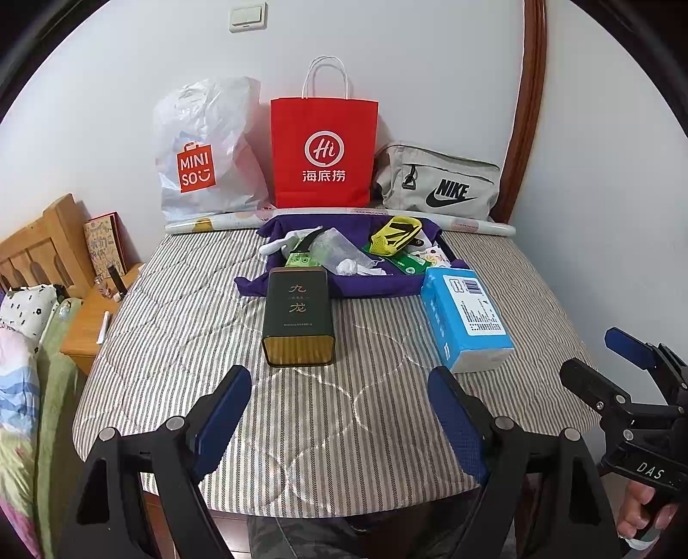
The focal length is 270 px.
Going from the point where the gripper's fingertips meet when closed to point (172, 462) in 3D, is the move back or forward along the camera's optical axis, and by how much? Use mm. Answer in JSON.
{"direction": "back", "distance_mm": 78}

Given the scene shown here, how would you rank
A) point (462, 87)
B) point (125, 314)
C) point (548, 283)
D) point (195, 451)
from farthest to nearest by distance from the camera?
1. point (548, 283)
2. point (462, 87)
3. point (125, 314)
4. point (195, 451)

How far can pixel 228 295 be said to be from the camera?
397 millimetres

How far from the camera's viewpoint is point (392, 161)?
56.2 centimetres

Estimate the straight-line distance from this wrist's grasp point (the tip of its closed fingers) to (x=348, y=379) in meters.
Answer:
0.189

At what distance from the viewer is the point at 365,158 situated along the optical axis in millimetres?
531

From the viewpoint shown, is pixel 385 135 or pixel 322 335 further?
pixel 385 135

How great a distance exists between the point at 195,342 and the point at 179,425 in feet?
0.982

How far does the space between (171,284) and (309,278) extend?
0.896 ft

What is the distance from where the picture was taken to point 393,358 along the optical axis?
33.3 cm

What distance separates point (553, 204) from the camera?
0.540 m

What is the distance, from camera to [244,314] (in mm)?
373

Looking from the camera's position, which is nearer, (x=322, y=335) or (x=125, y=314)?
(x=322, y=335)

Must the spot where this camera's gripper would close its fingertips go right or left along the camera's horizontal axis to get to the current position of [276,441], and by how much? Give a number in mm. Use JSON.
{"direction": "left", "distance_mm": 67}

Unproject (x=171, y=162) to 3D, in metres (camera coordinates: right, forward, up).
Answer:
(-0.359, 0.424, 0.291)

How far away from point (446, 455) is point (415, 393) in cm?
8.8

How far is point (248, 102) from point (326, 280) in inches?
16.45

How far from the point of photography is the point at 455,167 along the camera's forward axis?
1.813 feet

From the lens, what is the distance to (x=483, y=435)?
6.6cm

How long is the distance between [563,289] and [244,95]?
0.928 meters

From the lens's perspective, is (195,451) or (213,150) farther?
(213,150)

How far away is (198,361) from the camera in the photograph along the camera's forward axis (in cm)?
30.6

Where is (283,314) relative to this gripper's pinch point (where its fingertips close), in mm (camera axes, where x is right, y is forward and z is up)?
(-63, 163, 17)

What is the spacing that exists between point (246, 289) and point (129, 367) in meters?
0.220

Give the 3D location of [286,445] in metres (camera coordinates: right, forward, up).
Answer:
(-0.056, 0.244, -0.155)

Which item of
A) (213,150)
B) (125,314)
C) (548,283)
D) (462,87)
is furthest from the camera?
(548,283)

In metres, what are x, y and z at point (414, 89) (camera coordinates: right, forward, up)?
(0.194, 0.507, 0.544)
